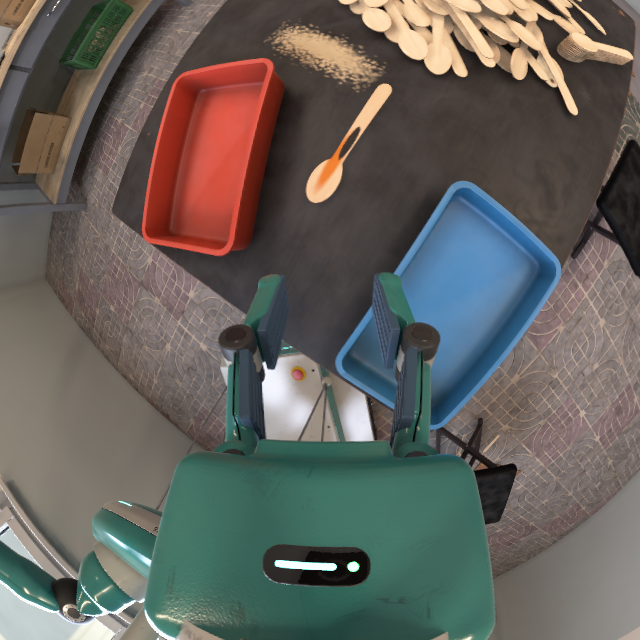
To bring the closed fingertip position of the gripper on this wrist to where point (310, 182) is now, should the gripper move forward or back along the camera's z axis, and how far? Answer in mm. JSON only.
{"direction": "forward", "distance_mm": 124}

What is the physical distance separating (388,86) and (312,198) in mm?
154

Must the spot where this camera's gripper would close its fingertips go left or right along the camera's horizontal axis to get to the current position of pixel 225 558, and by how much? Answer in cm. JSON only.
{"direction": "left", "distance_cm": 2.2}

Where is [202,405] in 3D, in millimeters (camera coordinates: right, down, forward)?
(-587, 427, 1254)

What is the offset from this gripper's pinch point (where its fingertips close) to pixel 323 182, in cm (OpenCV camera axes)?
(-0.1, -13.4, 12.2)

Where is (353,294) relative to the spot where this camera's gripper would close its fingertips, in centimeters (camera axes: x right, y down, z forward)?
(3.0, -2.1, 14.9)

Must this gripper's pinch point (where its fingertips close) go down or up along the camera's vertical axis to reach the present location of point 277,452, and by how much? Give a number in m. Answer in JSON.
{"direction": "down", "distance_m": 0.037}

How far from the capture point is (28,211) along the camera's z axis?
30.23 inches

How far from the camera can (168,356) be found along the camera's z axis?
1224 mm

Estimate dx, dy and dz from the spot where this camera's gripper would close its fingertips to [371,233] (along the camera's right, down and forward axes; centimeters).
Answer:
(4.6, -8.0, 12.7)

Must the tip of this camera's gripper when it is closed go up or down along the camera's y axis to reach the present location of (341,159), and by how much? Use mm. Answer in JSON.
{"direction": "up", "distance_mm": 157}

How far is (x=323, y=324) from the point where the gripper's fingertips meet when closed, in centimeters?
16.6

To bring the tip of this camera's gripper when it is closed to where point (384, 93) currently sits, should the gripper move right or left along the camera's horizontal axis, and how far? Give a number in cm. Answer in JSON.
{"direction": "right", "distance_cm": 6.2}

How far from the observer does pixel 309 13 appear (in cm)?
19.4

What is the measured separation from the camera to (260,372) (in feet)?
0.37

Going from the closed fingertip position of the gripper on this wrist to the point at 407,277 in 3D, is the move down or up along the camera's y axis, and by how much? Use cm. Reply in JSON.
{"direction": "up", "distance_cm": 3.6}

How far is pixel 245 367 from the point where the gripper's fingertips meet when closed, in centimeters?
5.8

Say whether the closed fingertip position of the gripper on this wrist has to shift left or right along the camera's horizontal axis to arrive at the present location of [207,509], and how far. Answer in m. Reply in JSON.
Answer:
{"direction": "left", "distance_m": 0.027}
